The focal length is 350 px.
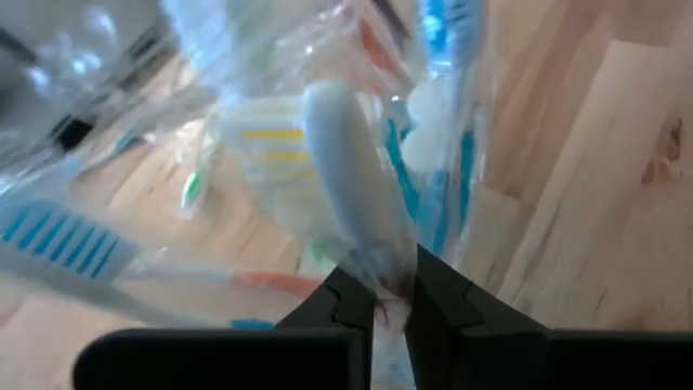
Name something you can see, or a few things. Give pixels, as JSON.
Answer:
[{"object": "pale shaft", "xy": [349, 184]}, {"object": "toothbrush", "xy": [384, 281]}]

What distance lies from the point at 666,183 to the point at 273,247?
231 mm

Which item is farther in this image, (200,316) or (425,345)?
(200,316)

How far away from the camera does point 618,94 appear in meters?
0.213

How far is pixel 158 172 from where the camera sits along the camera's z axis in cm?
28.7

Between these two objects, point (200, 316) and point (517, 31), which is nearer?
point (200, 316)

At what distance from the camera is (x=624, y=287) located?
174 mm

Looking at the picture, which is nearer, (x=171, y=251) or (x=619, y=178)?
(x=619, y=178)

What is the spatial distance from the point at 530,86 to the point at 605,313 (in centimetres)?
14.5

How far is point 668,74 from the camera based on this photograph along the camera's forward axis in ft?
0.690

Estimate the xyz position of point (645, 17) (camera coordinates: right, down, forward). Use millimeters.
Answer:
(196, -118, 229)

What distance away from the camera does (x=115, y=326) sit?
240mm

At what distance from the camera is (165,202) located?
0.273 meters

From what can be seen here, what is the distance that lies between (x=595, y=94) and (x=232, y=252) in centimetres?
25.8

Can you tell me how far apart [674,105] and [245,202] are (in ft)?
0.905

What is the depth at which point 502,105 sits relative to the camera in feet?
0.757

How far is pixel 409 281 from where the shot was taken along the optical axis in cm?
7.8

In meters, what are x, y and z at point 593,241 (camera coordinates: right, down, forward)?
(0.131, 0.023, 0.186)
